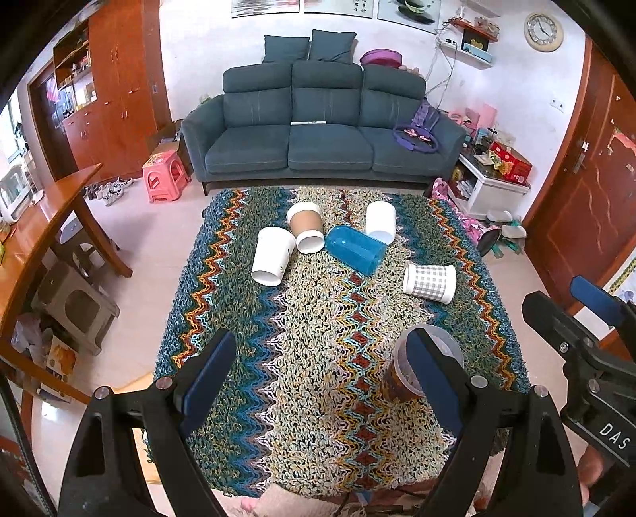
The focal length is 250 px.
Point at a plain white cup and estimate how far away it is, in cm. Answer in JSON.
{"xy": [381, 221], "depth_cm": 47.3}
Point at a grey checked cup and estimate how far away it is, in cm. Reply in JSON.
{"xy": [430, 281], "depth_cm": 37.6}
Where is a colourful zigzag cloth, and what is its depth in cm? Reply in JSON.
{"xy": [318, 357], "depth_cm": 34.2}
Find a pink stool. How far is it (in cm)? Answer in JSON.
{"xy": [165, 175], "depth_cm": 149.8}
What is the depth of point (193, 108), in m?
1.758
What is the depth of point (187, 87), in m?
1.575
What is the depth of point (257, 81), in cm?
150.3
